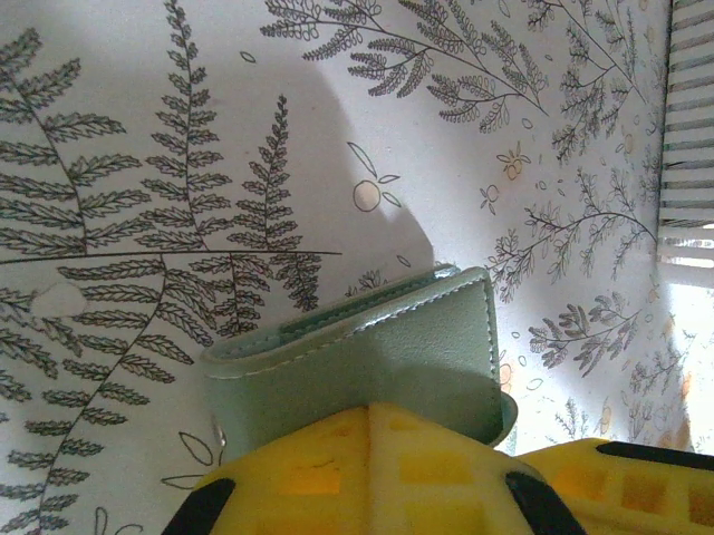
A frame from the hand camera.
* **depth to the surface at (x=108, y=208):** 0.07 m.
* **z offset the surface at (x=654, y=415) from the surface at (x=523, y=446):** 0.09 m.
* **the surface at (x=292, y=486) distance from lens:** 0.06 m.
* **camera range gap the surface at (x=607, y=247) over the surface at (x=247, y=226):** 0.11 m.
